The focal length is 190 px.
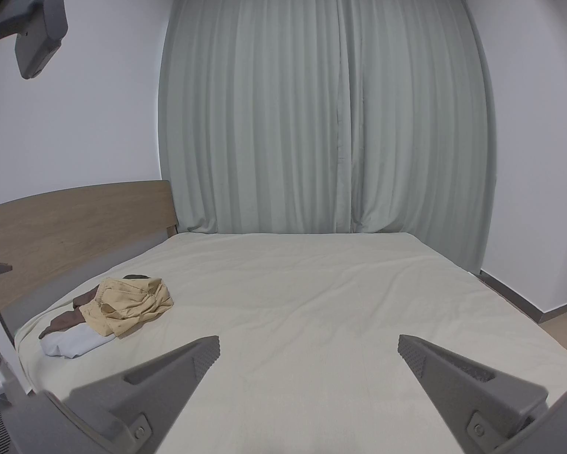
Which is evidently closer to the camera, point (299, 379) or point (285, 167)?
point (299, 379)

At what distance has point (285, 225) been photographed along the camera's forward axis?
1.525 metres

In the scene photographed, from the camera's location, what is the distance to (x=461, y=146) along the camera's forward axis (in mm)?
1049

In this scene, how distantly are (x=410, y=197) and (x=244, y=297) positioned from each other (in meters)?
1.342

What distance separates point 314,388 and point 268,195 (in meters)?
1.317

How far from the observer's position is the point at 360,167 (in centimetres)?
131.5

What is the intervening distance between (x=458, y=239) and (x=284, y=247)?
1.451 m

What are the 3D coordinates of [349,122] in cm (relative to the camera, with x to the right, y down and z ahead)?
(44.0, -73.8, 120.8)

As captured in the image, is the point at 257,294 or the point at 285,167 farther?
the point at 285,167

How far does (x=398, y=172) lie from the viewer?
1.223 meters

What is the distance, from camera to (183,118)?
140.5 centimetres

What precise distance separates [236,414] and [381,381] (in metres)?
0.288

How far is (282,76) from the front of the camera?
1243 millimetres

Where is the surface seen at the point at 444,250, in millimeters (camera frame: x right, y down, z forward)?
(1335, 175, 1255)

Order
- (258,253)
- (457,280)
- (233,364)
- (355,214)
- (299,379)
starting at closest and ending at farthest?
(299,379) → (233,364) → (457,280) → (258,253) → (355,214)

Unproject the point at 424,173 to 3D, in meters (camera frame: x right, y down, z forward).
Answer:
(1.031, -0.421, 1.175)

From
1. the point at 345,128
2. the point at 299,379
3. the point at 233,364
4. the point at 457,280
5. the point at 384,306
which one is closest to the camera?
the point at 299,379

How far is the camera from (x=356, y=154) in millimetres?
1261

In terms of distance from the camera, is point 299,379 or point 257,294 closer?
point 299,379

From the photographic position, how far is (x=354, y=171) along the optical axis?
1298mm

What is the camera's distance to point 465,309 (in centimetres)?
41.6

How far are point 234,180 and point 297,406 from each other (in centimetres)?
147.7

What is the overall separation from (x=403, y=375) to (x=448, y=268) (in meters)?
0.713
